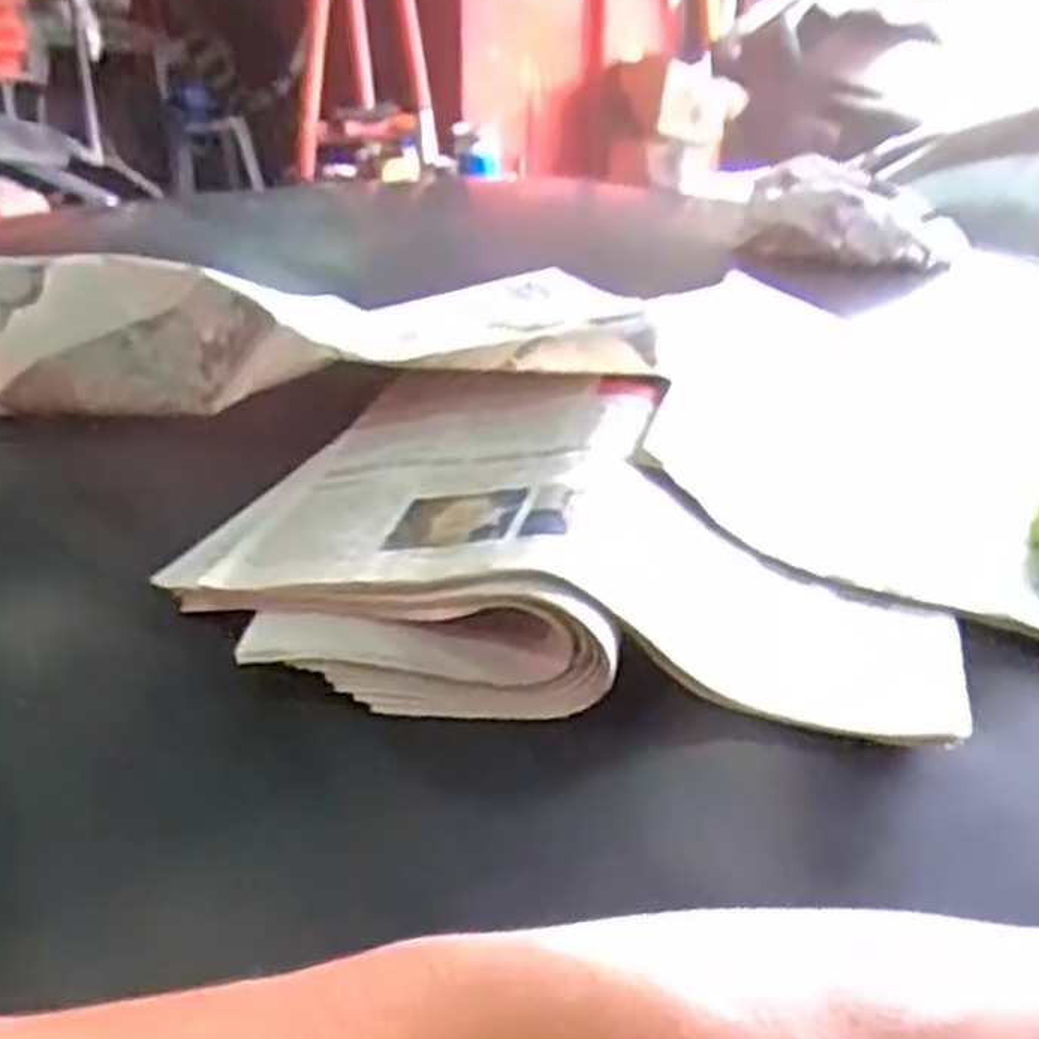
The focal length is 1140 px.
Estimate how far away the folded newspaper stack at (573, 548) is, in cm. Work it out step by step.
Edge pixels: (149, 579), (955, 625)
Real span: about 35.1 cm
Apparent span = sqrt((955 - 149)^2 + (625 - 579)^2) = 807 px
Depth = focal length * real span / apparent span = 1140 * 35.1 / 807 = 49.6 cm
